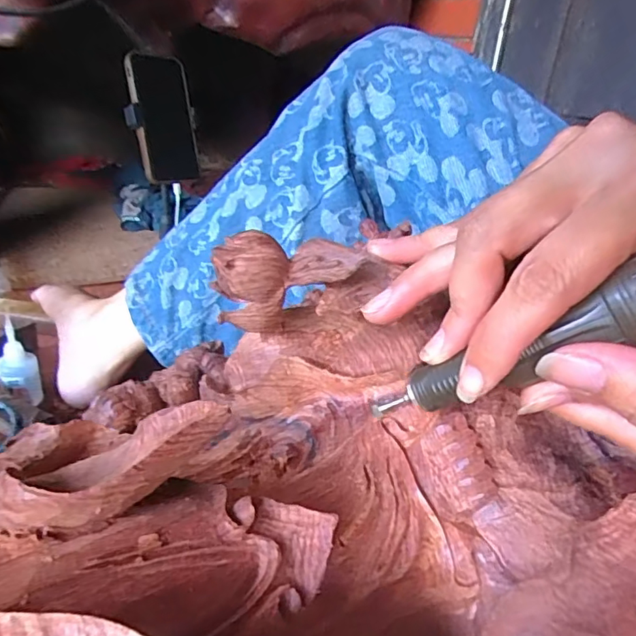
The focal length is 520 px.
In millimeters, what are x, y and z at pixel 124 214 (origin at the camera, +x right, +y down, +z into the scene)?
(-382, -205, 1033)

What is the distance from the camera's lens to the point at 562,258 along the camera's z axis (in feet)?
0.478

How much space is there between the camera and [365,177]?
426mm

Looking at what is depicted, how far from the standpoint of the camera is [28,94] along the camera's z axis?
1.140m

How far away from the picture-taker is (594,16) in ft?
2.291

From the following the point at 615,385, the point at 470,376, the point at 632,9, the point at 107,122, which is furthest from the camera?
the point at 107,122

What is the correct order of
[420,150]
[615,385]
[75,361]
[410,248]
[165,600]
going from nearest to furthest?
[165,600], [615,385], [410,248], [420,150], [75,361]

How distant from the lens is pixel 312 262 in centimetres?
21.1

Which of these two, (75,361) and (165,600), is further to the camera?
(75,361)

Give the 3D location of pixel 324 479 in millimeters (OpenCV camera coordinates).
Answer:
(2, 56, 181)

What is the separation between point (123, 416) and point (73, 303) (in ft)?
1.068

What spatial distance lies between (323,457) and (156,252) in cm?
37.5

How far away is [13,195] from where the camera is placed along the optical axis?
104.3 centimetres

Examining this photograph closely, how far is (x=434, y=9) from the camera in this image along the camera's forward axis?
2.952 feet

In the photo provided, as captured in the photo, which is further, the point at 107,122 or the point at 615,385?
the point at 107,122

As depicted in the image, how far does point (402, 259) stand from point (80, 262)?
748mm

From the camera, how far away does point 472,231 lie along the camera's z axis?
0.162 m

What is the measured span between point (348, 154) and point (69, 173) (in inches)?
40.22

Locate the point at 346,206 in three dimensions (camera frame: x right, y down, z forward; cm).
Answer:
(2.3, -9.0, 41.7)

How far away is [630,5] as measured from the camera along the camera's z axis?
66.0 centimetres

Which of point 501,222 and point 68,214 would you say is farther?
point 68,214

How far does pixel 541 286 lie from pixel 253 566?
0.108 metres

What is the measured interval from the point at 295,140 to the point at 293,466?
0.313m
